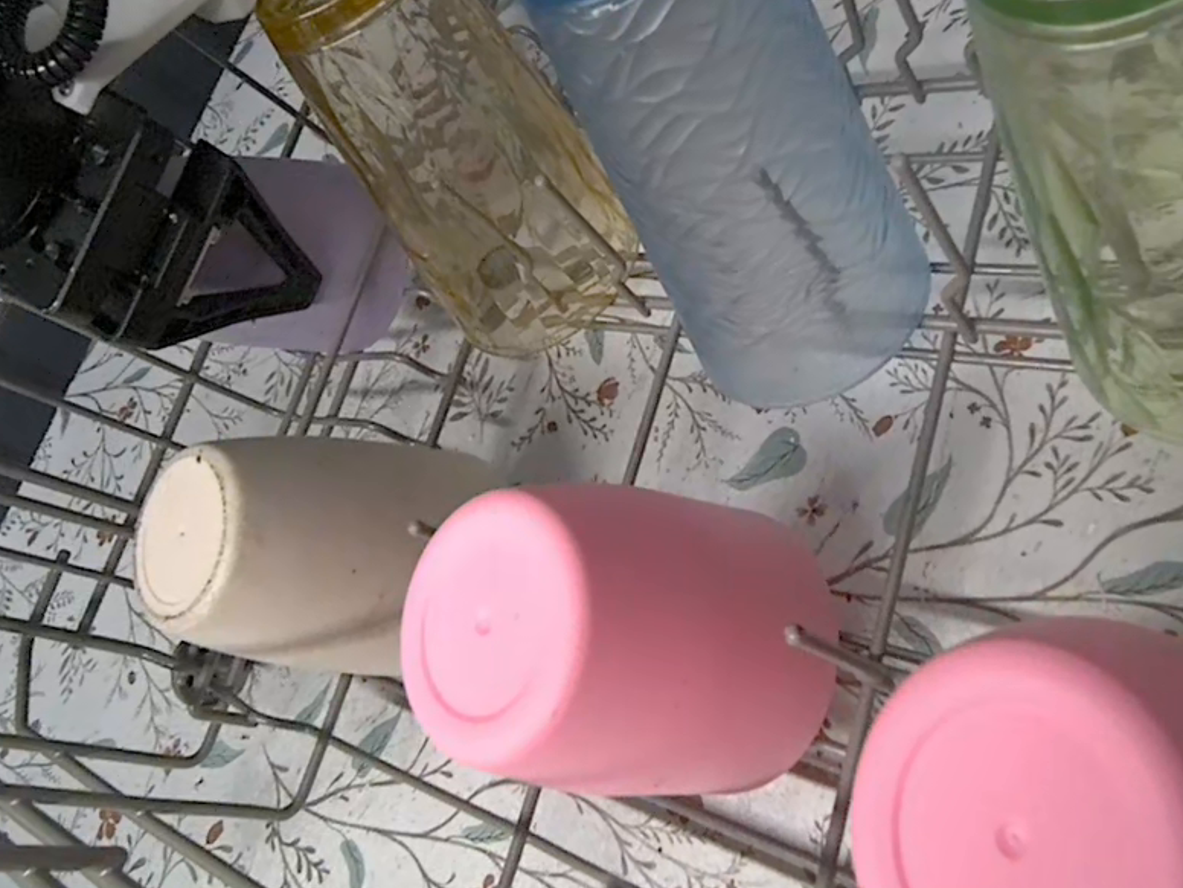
Query: For someone standing across from the camera and looking straight back at it, is the beige cup located at [278, 553] to the left or right of the pink cup located at [602, 609]?
Result: Right
Query: If objects are stored in an array ordered by image column, with index 0 at the left, which gets the last index: the beige cup located at [278, 553] or the pink cup located at [602, 609]?
Result: The pink cup
